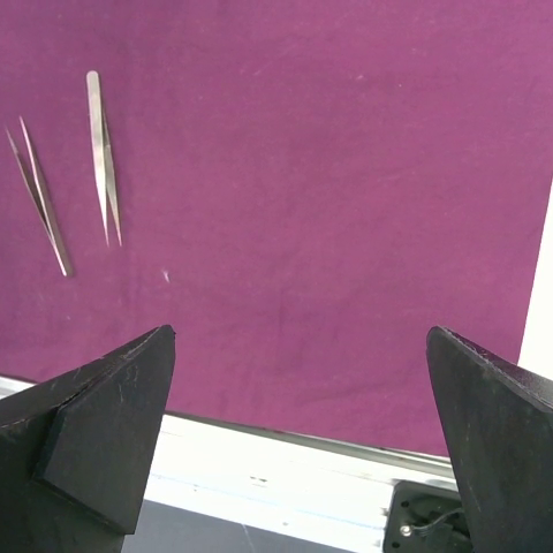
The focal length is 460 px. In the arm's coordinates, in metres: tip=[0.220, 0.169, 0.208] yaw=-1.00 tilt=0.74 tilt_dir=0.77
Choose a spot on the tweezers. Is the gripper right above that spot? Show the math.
Tweezers: pixel (35, 181)
Where the gripper would land: (349, 267)
Error right in the picture ≈ -0.256 m
Error up in the picture ≈ 0.067 m
Picture right, in the arm's axes = (cos(yaw), sin(yaw)) = (cos(-1.00), sin(-1.00)) = (0.540, -0.841)
Picture up, in the arm's axes = (-sin(yaw), cos(yaw)) = (0.841, 0.540)
Move = error right * picture right + error up * picture up = -0.256 * (0.540, -0.841) + 0.067 * (0.841, 0.540) = (-0.082, 0.251) m
Target = tip + move = (0.220, 0.169) + (-0.082, 0.251) = (0.138, 0.420) m
Distance to move = sqrt((-0.082)^2 + 0.251^2) = 0.264 m
Lined up (within 0.02 m)? 0.264 >= 0.02, so no
